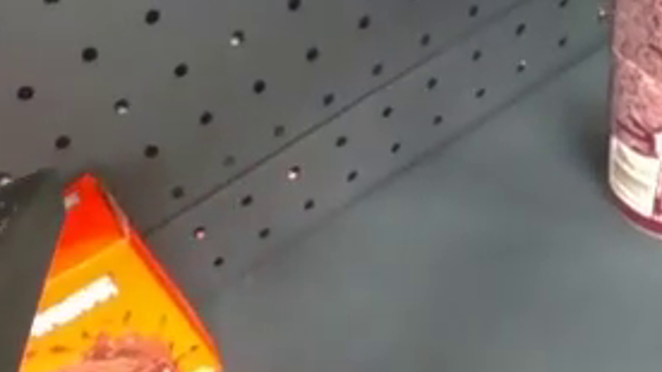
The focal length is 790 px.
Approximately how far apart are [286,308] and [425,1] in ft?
0.472

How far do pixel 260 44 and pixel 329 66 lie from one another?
1.37 inches

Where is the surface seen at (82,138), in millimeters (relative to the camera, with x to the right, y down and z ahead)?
(-89, -17, 281)

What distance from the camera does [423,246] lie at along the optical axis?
35.5 cm

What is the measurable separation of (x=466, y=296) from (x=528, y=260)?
31mm

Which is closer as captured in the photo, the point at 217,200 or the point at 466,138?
the point at 217,200

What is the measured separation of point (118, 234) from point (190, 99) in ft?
0.205

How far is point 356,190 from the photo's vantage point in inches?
14.68

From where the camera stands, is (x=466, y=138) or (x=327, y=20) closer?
(x=327, y=20)

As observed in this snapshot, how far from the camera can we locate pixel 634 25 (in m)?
0.256

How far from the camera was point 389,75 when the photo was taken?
342 millimetres

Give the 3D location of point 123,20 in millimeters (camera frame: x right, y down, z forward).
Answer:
(-69, -55, 264)

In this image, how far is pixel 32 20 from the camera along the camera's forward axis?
24.7 centimetres

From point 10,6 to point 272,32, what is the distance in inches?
3.75

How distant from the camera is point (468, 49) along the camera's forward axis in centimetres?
35.6

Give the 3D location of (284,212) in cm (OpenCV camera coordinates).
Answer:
(-2.1, 1.2, 35.7)

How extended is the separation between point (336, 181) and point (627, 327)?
139 mm

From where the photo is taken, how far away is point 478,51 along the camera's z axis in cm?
36.1

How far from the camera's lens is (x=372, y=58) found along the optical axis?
331 mm

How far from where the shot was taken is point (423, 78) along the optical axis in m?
0.352
